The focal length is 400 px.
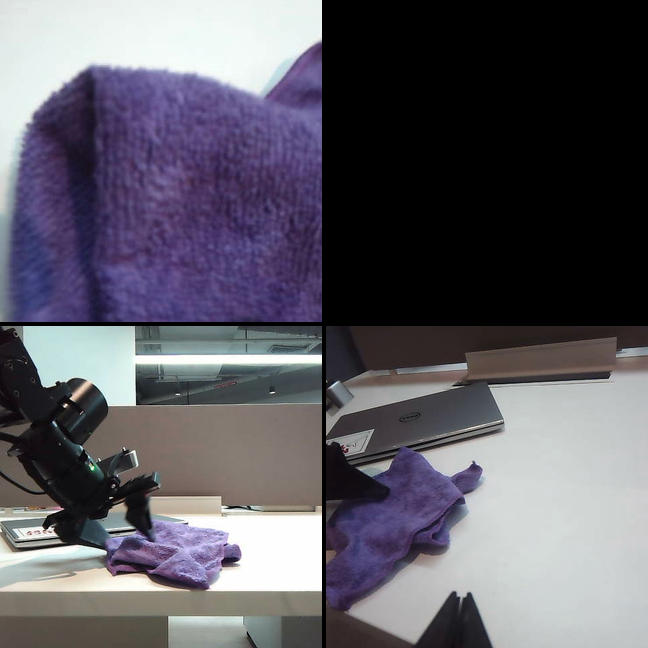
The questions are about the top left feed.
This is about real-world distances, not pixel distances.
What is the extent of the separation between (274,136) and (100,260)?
0.168 ft

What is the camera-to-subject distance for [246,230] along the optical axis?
4.00 inches

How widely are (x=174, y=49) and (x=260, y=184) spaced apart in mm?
62

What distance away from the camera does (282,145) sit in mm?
99

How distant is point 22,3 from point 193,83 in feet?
0.227

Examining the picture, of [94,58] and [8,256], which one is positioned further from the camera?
[94,58]

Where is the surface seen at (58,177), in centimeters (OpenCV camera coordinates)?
(-2.4, 0.4, 9.2)

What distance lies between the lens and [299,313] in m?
0.107

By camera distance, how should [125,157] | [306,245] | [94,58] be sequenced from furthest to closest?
[94,58]
[306,245]
[125,157]

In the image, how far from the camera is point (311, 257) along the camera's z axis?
108 mm

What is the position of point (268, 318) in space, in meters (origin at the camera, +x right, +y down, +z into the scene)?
(0.029, 0.042, 0.103)

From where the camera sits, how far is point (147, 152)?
89 mm

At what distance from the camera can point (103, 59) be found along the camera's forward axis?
12.9cm

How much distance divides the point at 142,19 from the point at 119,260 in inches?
3.39

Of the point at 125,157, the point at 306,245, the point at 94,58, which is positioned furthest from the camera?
the point at 94,58

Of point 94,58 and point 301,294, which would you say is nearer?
point 301,294

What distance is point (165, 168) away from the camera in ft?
0.303

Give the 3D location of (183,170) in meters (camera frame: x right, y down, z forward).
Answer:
(0.005, 0.002, 0.094)

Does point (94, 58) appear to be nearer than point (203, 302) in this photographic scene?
No

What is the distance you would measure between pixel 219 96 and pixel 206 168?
0.017 meters

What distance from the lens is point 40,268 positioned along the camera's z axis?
9.0 cm

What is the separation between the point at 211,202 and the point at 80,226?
0.032 metres

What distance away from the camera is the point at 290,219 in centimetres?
10.5
